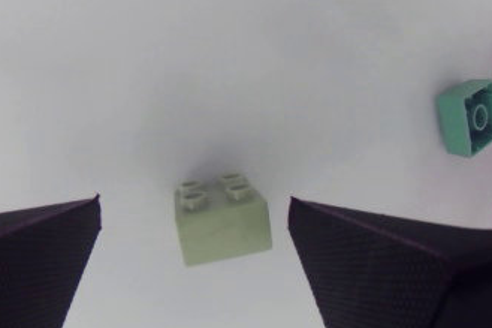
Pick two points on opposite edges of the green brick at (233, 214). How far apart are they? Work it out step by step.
Real size ≈ 3.1 cm
Edge pixels: (177, 226), (268, 208)
Size in pixels = √((268 − 177)² + (226 − 208)²) = 93 px
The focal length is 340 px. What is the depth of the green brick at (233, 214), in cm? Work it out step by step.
Depth = focal length × real size ÷ size in pixels = 340 × 3.1 ÷ 93 = 11.3 cm
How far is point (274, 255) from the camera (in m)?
0.145
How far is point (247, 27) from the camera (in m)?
0.136
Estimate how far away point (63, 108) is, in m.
0.132
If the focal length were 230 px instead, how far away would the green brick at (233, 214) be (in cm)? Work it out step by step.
Depth = focal length × real size ÷ size in pixels = 230 × 3.1 ÷ 93 = 7.7 cm
